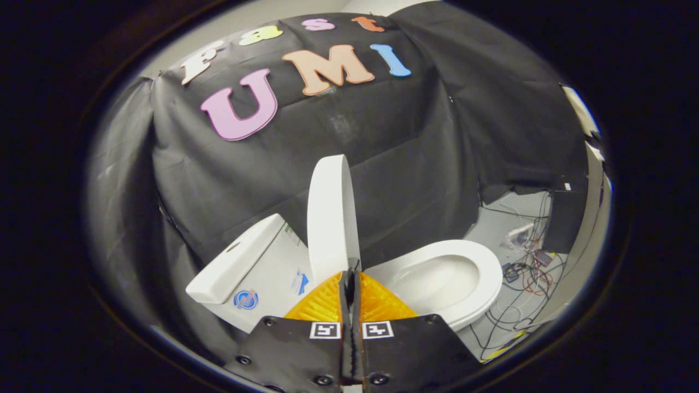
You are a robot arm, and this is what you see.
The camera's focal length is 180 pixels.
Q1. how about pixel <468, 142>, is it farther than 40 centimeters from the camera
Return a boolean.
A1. true

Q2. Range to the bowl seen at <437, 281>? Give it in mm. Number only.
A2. 427

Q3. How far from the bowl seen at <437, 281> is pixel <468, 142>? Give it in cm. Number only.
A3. 94.1

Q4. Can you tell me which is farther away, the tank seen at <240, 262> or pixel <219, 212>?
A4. pixel <219, 212>

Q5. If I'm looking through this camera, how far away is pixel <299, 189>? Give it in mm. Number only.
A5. 627

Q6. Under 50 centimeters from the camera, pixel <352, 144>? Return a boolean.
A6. false

